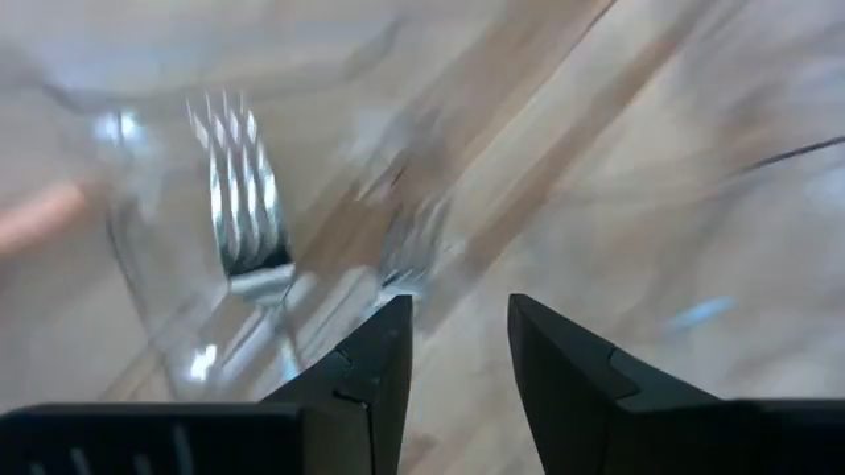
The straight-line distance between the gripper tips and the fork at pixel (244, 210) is 0.125 metres.
